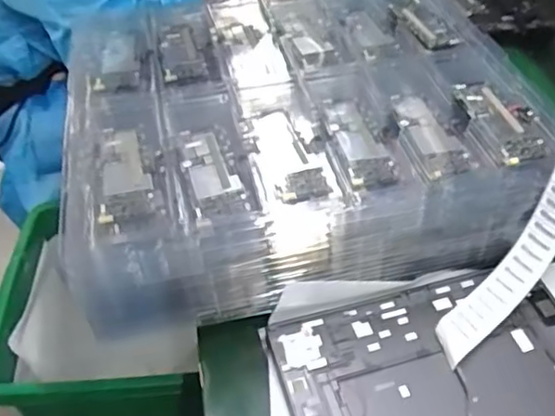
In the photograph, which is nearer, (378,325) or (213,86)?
(378,325)

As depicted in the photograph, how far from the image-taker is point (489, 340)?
495 millimetres

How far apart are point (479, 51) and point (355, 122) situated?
0.17 metres

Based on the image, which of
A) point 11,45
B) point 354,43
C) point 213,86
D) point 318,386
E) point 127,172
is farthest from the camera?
point 11,45

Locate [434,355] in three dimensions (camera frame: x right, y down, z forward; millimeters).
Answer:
(130, 122, 488)

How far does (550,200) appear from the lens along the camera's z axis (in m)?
0.48

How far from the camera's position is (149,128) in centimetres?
56.3

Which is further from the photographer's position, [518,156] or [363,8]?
[363,8]

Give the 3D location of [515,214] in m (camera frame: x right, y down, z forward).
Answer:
(0.203, 0.005, 0.498)

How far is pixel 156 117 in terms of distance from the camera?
54.5 cm

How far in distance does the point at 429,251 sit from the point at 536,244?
90 mm

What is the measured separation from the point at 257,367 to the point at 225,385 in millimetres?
31

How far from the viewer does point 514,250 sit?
0.51 meters

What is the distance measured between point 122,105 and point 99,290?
0.21 metres

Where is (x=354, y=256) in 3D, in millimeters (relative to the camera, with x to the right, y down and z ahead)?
(63, 40, 486)

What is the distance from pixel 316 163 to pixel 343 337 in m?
0.15

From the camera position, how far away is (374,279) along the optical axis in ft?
1.68

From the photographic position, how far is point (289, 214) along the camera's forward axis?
480 millimetres

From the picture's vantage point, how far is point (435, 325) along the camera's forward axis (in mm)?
506

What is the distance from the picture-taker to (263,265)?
47.2 centimetres

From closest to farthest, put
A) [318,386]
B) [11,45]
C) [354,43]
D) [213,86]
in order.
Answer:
[318,386] < [213,86] < [354,43] < [11,45]

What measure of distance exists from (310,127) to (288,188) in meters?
0.09
